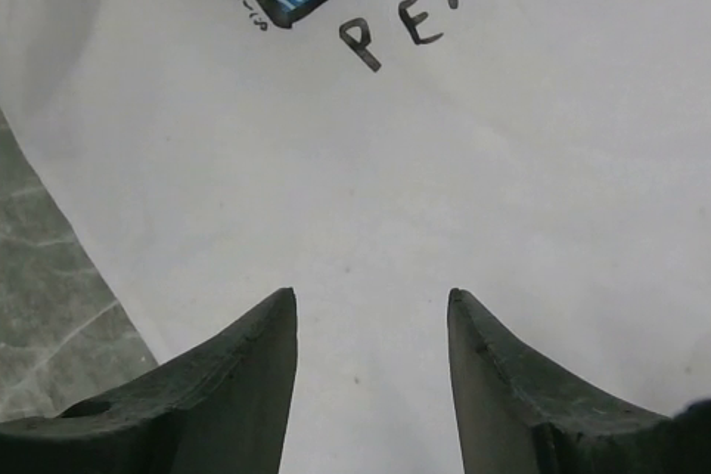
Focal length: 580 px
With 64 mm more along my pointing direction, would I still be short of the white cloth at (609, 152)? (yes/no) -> yes
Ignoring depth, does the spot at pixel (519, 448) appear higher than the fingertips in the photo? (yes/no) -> No.
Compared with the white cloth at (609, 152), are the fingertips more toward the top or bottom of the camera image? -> The fingertips are closer to the bottom edge than the white cloth at (609, 152).
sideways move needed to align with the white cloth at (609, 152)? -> 10.5 cm right to line up with the white cloth at (609, 152).
